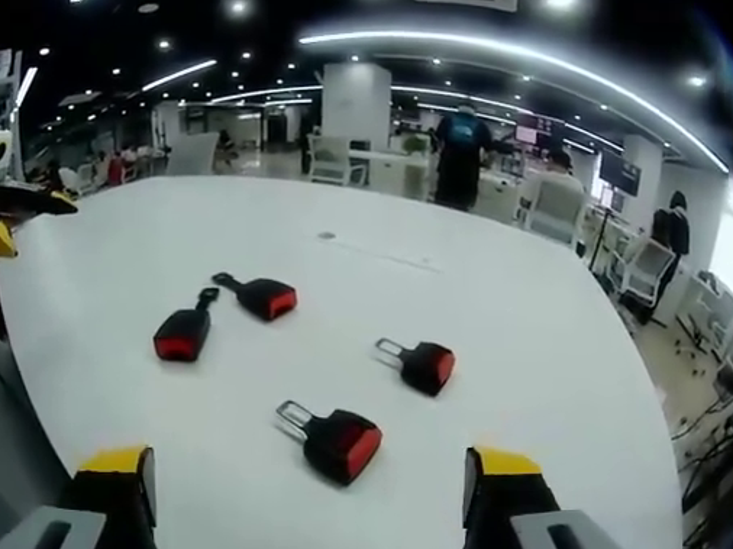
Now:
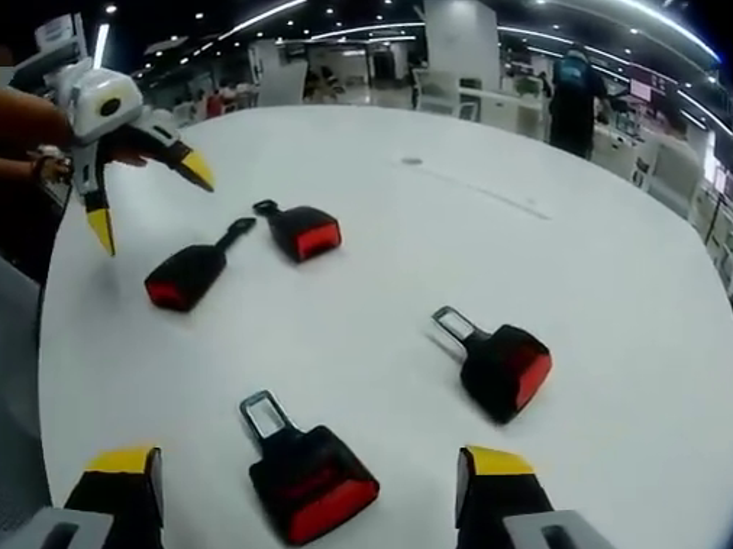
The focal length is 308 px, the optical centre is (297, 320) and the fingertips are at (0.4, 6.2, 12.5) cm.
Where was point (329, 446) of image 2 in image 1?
[349, 416]
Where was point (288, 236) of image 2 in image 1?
[260, 301]
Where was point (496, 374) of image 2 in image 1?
[423, 370]
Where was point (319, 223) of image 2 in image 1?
[283, 291]
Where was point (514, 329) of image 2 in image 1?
[427, 344]
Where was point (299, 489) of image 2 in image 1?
[343, 441]
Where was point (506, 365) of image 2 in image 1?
[428, 364]
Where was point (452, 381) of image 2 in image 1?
[396, 380]
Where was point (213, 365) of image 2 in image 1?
[233, 396]
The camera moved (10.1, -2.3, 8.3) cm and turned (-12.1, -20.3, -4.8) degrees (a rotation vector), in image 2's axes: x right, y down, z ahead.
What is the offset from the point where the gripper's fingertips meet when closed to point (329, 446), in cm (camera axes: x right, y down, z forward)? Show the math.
Same point in image 1: (349, 416)
Lens distortion: small
With the camera's turn undone = (349, 416) rotated by (12.1, 20.3, 4.8) degrees = (462, 364)
Disparity in x = 462 − 329 = 133 px
Pixels from centre = 462 − 297 = 165 px
Depth = (focal length × move right − pixels from centre × move ahead) / disparity = (308 × 10.1 − 165 × 8.3) / 133 = (3110.8 − 1369.5) / 133 = 1741.3 / 133 = 13.1 cm
Right of the camera ≈ 1.5 cm
Down from the camera ≈ 5.7 cm
From the fingertips = (right, down, depth) − fingertips = (1.5, 5.7, 13.1) − (0.4, 6.2, 12.5) = (1.1, -0.5, 0.6) cm
If I closed now, would that point be between the fingertips? maybe
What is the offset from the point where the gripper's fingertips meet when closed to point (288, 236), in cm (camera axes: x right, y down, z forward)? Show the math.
Same point in image 1: (260, 301)
Lens distortion: small
With the camera's turn undone = (260, 301) rotated by (12.1, 20.3, 4.8) degrees = (376, 234)
Disparity in x = 376 − 288 = 88 px
Pixels from centre = 376 − 297 = 79 px
Depth = (focal length × move right − pixels from centre × move ahead) / disparity = (308 × 10.1 − 79 × 8.3) / 88 = (3110.8 − 655.7) / 88 = 2455.1 / 88 = 27.9 cm
Right of the camera ≈ -0.8 cm
Down from the camera ≈ -7.8 cm
From the fingertips = (right, down, depth) − fingertips = (-0.8, -7.8, 27.9) − (0.4, 6.2, 12.5) = (-1.2, -14.0, 15.4) cm
If I closed now, would that point be between the fingertips? no
